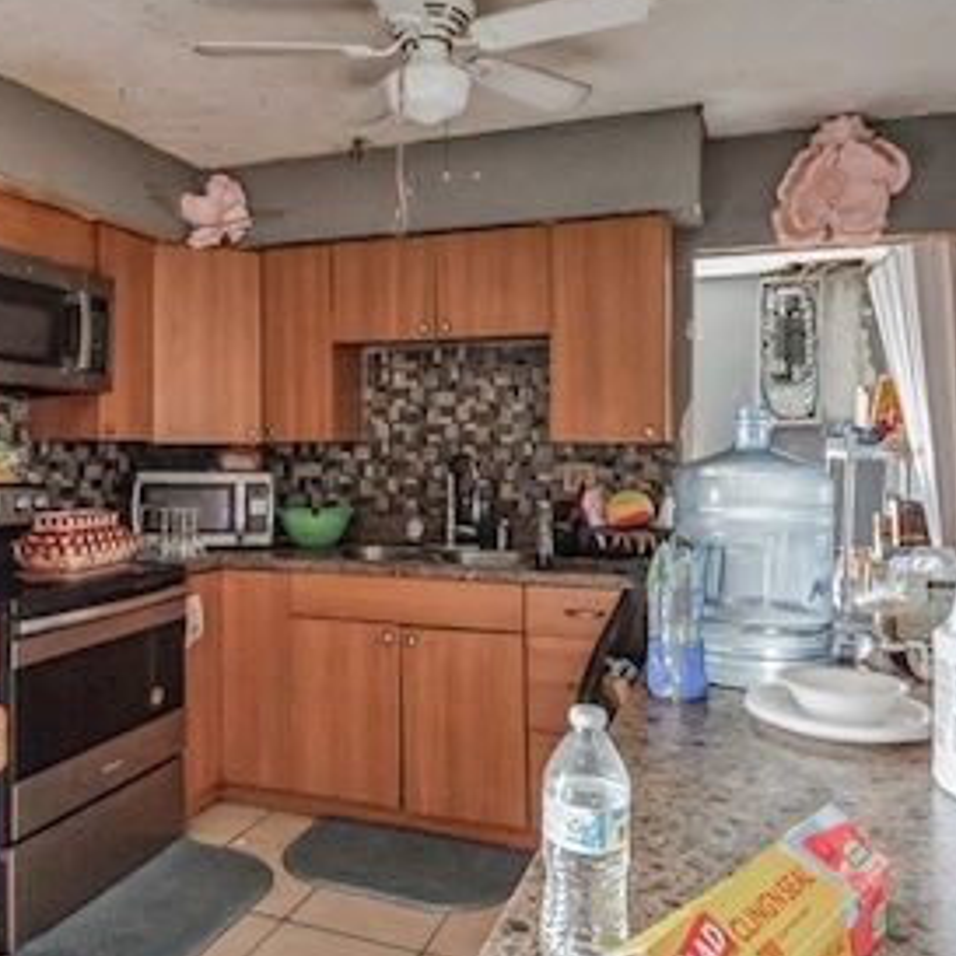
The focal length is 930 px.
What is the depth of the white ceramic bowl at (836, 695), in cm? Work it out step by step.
Edge pixels: (779, 683), (908, 692)
Actual size ≈ 17.2 cm
Size in pixels = √((908 - 779)² + (692 - 683)²) = 129 px
Depth = focal length · actual size / size in pixels = 930 · 17.2 / 129 = 124.0 cm
